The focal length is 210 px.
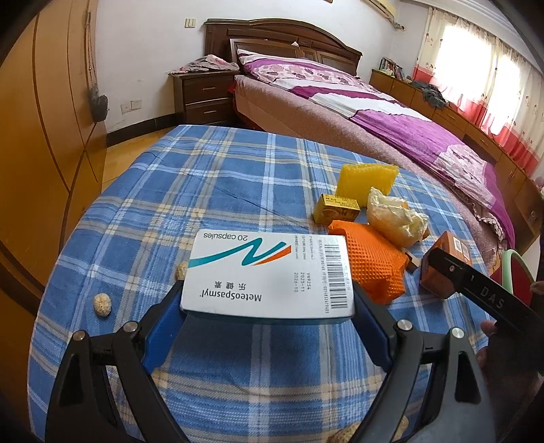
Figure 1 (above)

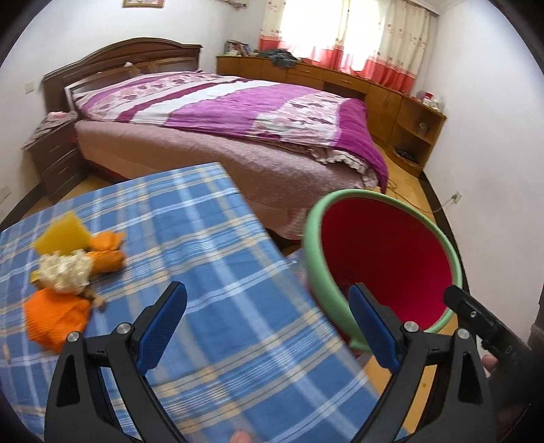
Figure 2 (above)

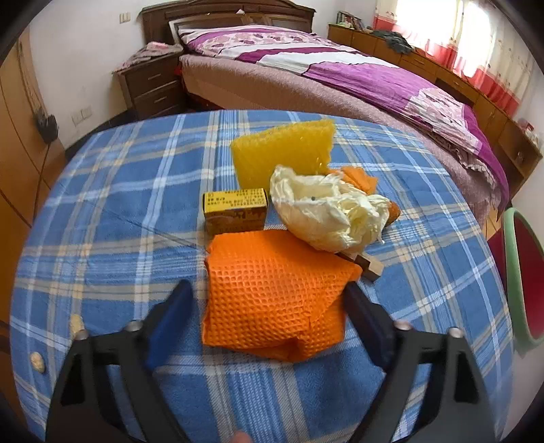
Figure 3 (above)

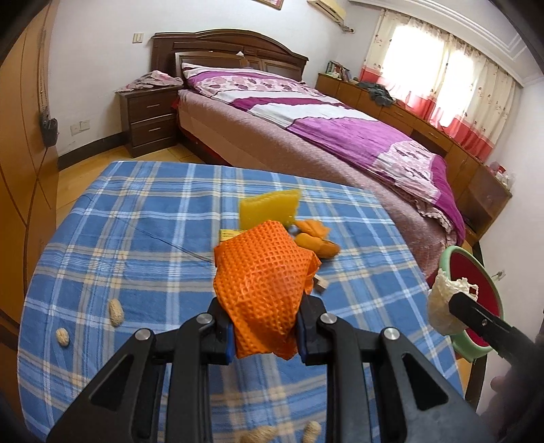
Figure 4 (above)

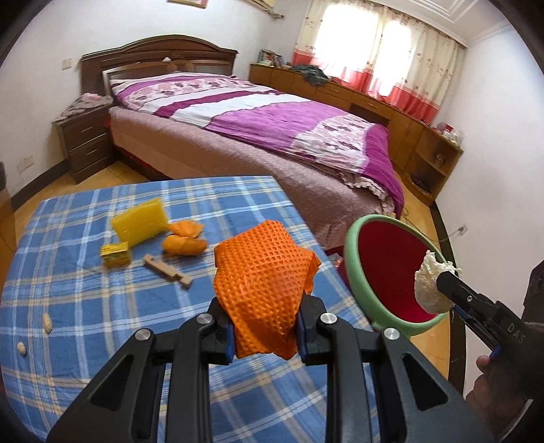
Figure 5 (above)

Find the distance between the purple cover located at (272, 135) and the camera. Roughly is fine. 81 cm.
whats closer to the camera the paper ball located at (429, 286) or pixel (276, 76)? The paper ball located at (429, 286).
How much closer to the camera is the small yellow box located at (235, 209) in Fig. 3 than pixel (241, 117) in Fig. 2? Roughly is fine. 57 cm.
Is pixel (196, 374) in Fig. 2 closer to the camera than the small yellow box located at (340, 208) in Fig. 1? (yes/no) Yes.
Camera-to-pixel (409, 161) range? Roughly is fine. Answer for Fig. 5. 213 cm.
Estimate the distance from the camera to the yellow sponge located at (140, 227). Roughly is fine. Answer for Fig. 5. 25 cm.
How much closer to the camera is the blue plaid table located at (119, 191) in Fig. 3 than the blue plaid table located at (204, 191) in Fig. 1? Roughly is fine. 6 cm.
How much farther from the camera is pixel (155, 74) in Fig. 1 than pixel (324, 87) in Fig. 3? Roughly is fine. 51 cm.
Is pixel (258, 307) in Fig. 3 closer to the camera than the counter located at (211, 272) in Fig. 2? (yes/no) Yes.
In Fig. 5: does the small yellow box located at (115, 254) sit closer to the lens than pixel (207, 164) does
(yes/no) Yes.
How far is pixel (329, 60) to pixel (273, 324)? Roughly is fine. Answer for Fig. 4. 393 cm.
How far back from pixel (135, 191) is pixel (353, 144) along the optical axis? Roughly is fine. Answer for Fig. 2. 29 cm.
